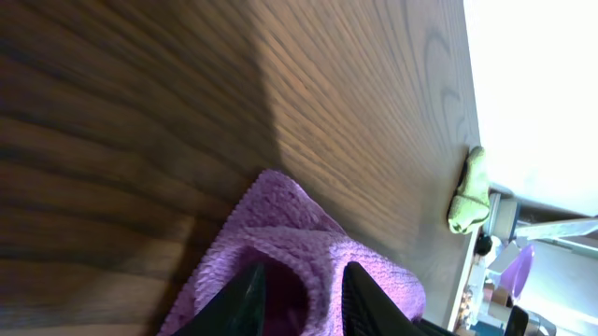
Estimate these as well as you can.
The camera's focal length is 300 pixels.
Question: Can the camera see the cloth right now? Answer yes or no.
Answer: yes

